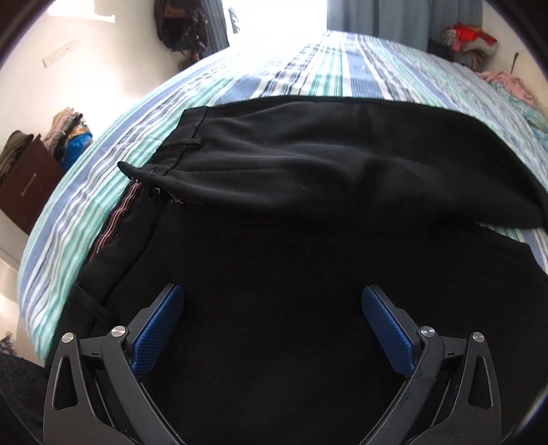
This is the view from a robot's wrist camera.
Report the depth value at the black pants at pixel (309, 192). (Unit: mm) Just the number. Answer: 127
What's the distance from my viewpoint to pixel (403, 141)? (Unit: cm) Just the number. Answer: 15.8
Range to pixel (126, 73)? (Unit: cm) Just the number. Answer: 113.5
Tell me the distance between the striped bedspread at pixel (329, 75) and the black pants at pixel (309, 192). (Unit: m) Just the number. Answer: 0.288
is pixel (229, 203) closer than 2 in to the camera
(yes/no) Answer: No
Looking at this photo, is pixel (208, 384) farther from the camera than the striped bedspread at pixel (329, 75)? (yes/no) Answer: No
